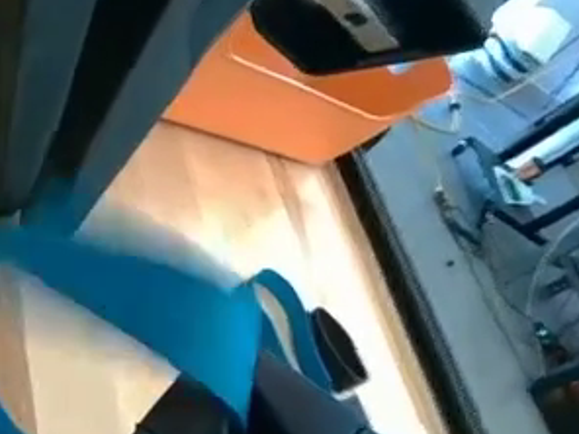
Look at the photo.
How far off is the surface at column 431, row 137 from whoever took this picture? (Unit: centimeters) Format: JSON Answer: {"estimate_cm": 371.4}
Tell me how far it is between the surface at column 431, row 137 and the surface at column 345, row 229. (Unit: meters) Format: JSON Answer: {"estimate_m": 3.294}
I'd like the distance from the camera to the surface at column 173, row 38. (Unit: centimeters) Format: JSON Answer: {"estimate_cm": 10.3}
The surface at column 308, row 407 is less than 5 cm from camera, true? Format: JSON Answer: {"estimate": false}
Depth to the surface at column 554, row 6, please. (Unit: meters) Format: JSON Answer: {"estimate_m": 5.283}
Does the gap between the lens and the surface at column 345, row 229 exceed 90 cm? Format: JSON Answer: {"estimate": false}
